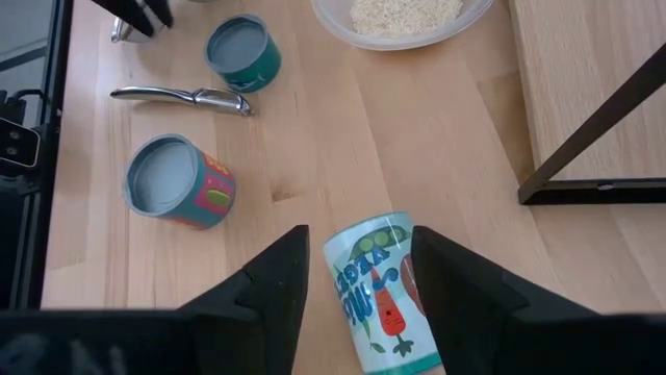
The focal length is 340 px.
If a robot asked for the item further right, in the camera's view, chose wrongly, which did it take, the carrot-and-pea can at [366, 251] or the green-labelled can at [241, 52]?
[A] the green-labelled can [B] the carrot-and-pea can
A
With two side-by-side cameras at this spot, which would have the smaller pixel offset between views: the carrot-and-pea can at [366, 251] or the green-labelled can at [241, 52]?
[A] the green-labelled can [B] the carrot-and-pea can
A
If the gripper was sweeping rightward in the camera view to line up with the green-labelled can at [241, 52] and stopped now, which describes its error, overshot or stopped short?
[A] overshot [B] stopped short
A
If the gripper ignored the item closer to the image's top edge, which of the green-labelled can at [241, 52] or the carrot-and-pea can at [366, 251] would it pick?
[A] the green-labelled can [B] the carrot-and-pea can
B
